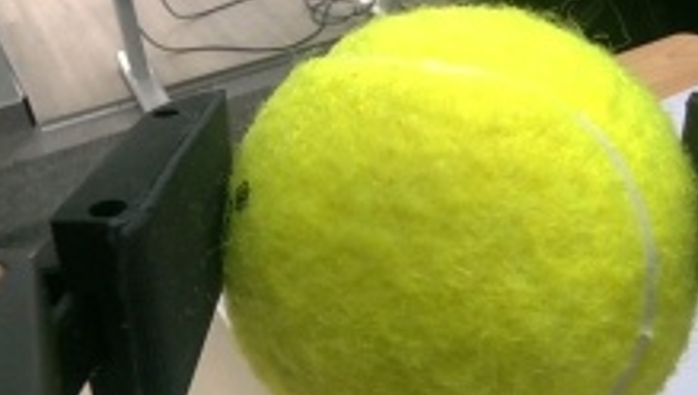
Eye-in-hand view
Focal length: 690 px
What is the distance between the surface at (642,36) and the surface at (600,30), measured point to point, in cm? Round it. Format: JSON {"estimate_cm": 10}
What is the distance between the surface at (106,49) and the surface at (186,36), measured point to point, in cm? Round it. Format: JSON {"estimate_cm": 23}
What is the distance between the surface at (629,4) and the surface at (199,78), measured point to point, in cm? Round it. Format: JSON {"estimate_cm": 115}
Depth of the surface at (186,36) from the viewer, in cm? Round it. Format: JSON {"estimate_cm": 216}
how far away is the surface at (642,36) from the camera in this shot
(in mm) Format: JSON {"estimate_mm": 1626}
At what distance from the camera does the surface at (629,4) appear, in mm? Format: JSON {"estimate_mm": 1589}
